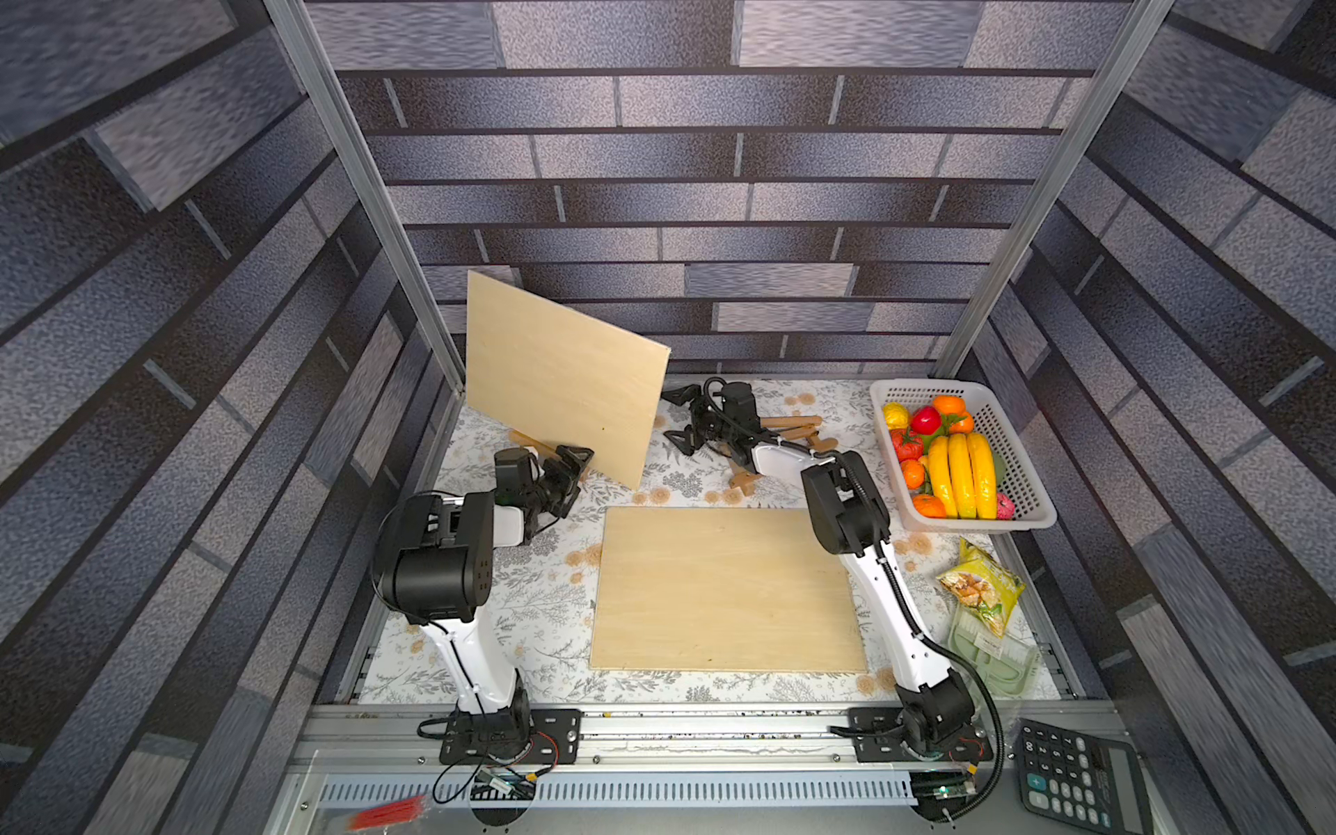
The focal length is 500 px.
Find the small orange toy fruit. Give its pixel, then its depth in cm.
(913, 471), 99.5 cm
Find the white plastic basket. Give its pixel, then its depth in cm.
(955, 464), 96.3 cm
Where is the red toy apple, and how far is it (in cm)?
(926, 420), 101.5 cm
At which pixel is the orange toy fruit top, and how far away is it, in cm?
(949, 405), 105.0 cm
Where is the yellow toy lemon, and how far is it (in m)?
(897, 417), 1.065 m
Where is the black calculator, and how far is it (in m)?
(1071, 753), 0.723 m
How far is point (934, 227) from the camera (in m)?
0.98
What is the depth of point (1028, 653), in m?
0.83
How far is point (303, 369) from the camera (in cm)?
75.2
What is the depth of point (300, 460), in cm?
74.5
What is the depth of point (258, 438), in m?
0.67
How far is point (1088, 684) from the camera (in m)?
0.83
